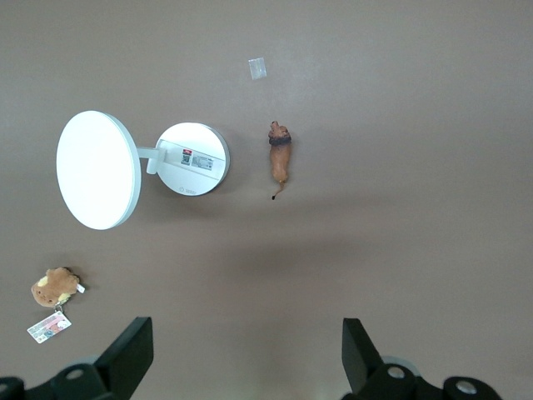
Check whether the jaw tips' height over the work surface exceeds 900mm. no
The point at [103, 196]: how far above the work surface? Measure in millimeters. 247
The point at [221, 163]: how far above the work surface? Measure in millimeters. 25
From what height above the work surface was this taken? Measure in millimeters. 547
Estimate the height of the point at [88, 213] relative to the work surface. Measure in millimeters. 240
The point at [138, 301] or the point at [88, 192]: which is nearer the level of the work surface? point at [138, 301]
